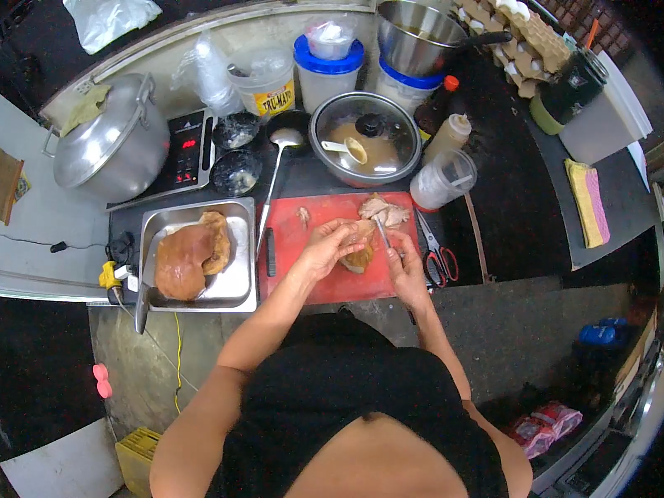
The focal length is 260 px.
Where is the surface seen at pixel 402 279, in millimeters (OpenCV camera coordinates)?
(110, 46, 385)

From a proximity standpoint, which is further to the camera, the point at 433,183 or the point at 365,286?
the point at 365,286

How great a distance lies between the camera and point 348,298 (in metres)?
0.584

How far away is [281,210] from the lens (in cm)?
60.8

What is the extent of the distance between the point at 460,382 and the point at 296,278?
334mm

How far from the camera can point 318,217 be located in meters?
0.618

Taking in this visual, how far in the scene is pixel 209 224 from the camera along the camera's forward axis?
58.4 centimetres

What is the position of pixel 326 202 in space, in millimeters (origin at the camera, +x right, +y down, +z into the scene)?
(-12, -115, 624)

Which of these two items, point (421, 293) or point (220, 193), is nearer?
point (421, 293)

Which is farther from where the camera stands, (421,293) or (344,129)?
(344,129)

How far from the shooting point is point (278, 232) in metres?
0.604

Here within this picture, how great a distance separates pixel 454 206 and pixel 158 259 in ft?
2.588

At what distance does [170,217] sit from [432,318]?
0.664m

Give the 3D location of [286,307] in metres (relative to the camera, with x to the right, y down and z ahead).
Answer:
(-0.066, 0.086, 0.366)

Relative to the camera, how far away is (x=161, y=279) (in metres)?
0.488

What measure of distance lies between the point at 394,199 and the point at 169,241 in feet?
1.847

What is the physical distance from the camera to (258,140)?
0.591 m

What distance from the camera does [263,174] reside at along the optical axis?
58.5 centimetres

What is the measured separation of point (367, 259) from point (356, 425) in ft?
1.381

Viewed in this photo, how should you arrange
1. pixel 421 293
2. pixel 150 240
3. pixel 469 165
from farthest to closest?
pixel 150 240 > pixel 469 165 > pixel 421 293

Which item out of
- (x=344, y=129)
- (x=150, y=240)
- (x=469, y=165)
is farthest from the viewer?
(x=344, y=129)

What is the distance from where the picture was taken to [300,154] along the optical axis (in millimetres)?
648

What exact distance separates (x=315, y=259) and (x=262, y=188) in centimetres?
29.1
